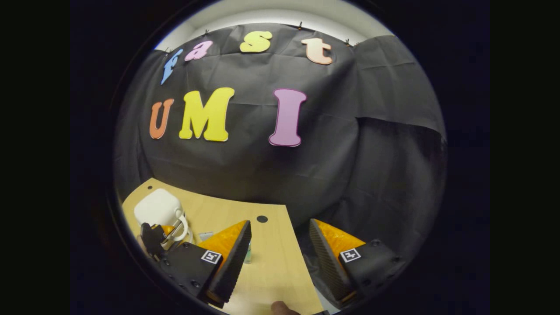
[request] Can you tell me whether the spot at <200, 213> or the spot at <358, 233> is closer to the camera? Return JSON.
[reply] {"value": "spot at <200, 213>"}
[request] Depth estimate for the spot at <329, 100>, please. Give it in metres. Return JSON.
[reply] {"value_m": 0.666}
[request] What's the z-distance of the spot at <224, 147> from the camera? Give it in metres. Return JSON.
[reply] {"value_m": 0.674}
